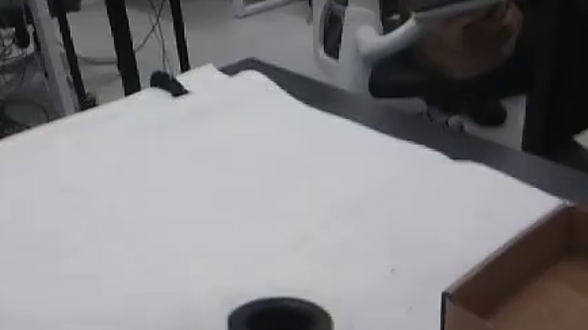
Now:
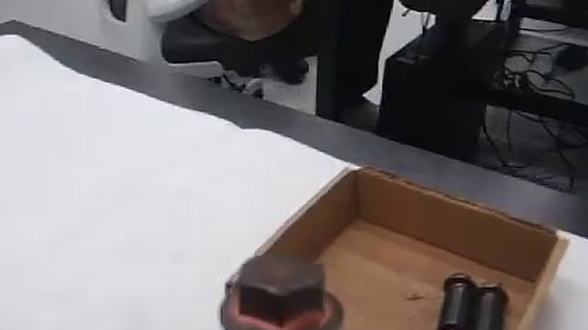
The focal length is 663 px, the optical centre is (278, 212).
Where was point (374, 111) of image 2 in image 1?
[587, 153]
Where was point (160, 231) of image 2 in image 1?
[377, 247]
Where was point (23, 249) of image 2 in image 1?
[262, 250]
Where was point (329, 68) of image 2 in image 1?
[540, 108]
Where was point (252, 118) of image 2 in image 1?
[463, 151]
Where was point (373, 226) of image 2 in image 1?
[586, 261]
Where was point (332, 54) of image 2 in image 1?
[544, 95]
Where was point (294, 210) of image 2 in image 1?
[505, 239]
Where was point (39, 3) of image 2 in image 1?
[256, 40]
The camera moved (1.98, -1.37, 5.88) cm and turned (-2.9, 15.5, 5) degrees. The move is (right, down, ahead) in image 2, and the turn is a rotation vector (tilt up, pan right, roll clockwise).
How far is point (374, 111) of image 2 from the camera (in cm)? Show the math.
Same point in image 1: (587, 153)
Lens distortion: small
With the camera's turn undone = (587, 153) rotated by (2.9, -15.5, -5) degrees = (383, 108)
Disparity in x = 383 - 374 = 9 px, too small to triangulate
Depth ≈ 196.1 cm
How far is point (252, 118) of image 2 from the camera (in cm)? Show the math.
Same point in image 1: (463, 151)
Lens distortion: small
With the camera's turn undone = (463, 151) rotated by (2.9, -15.5, -5) degrees = (273, 112)
Disparity in x = 273 - 252 = 21 px
Pixels from centre = 273 - 278 = -5 px
Depth = (focal length × move right - pixels from centre × move ahead) / disparity = (663 × 1.98 - (-5) × 5.88) / 21 = (1312.74 - (-29.4)) / 21 = 1342.14 / 21 = 63.9 cm
